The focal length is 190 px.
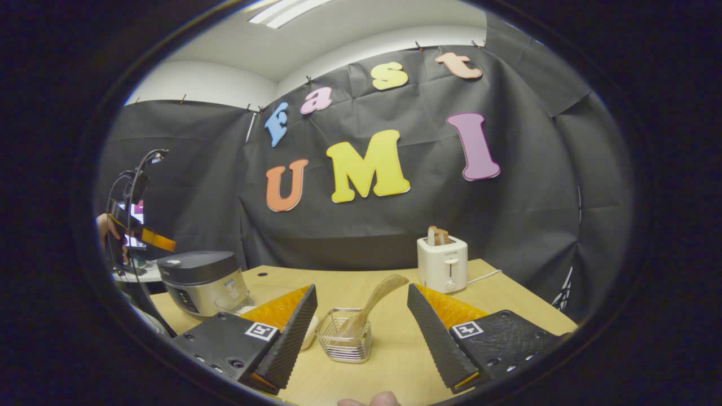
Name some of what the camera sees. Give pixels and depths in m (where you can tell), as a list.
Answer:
- rice cooker (200, 279)
- wooden spoon (373, 301)
- bench (507, 299)
- white toaster (441, 262): 0.436 m
- wire chopstick holder (345, 334)

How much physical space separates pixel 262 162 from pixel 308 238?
731 millimetres

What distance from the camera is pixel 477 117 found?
0.53 meters

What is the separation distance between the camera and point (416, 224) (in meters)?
0.69

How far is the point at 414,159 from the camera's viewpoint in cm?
66.7

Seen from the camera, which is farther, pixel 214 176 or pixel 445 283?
pixel 214 176

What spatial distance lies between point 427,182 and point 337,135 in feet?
1.69

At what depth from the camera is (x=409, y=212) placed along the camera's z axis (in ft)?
2.27

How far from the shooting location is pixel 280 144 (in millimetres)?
1036

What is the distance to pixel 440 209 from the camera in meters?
0.65

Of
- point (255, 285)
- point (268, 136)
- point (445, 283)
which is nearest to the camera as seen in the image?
point (445, 283)

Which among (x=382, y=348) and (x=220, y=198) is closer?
(x=382, y=348)

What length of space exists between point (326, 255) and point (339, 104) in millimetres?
916

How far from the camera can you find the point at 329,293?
58.8 cm

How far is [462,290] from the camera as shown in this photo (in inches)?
17.28

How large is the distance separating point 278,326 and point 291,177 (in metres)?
1.00

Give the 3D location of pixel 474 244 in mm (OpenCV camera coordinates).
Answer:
(443, 106, 611)

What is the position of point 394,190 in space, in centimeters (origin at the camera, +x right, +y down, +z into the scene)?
(13.8, -13.1, 71.0)
